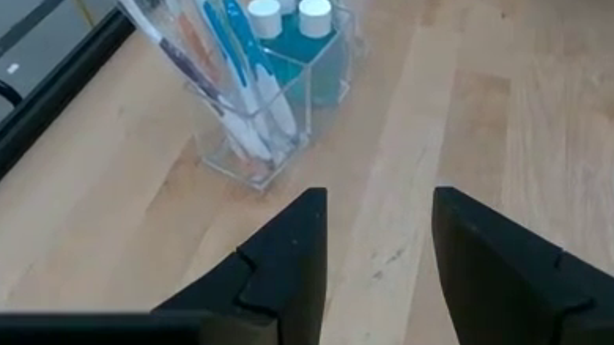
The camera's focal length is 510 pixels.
Is 6 inches more than the distance from the fingertips to the white cap near x=314, y=8? Answer: No
